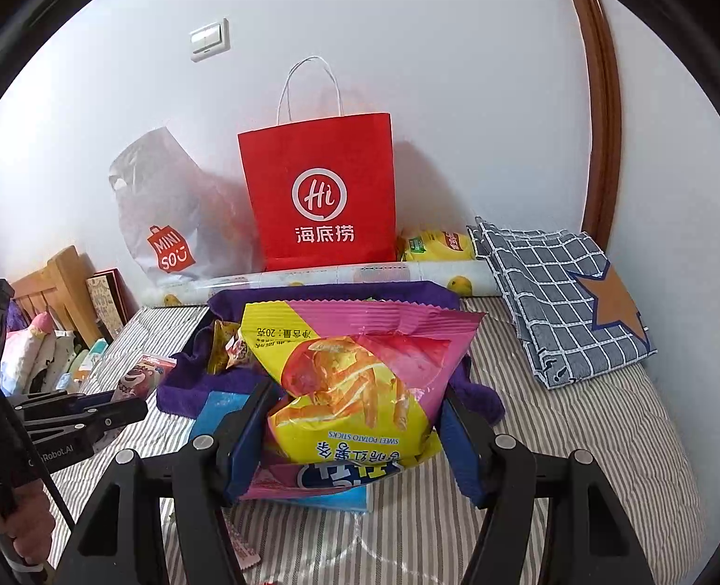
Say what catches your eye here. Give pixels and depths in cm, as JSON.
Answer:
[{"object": "folded checked cloth", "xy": [560, 305], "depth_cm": 34.2}]

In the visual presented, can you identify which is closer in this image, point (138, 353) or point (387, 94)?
point (138, 353)

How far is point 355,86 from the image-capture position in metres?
0.420

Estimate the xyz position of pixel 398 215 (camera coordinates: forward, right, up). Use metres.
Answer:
(0.548, 0.075, 0.150)

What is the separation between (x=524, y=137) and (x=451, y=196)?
0.672 ft

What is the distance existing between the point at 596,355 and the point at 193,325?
0.593 meters

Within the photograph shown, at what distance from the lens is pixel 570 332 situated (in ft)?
0.993

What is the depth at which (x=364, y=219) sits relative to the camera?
425mm

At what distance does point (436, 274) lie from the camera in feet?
1.370

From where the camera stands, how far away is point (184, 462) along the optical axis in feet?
0.185

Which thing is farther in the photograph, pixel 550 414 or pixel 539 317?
pixel 539 317

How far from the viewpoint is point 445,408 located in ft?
0.305

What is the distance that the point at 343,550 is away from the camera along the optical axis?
0.156 m

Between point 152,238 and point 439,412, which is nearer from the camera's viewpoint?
point 439,412

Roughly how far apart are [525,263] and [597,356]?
19.4cm

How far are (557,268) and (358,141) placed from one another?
37.0cm

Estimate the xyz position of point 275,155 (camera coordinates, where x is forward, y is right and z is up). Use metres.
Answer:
(0.379, -0.123, 0.203)

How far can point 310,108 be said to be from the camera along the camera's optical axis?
44.4 cm
